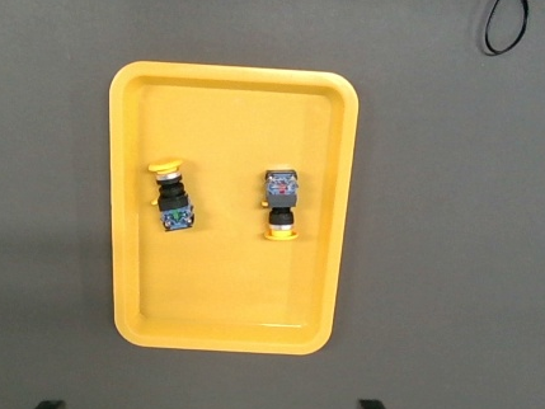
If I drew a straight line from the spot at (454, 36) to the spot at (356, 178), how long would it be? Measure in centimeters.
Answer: About 18.1 centimeters.
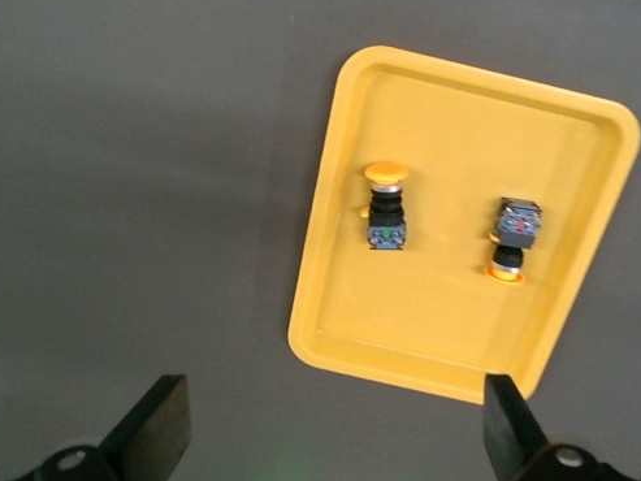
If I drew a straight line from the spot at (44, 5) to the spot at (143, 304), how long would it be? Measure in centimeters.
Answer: About 31.3 centimeters.
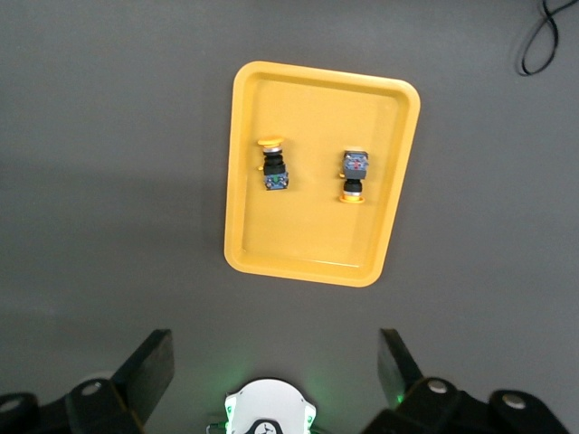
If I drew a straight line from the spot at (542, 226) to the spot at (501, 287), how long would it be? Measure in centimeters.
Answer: About 12.5 centimeters.
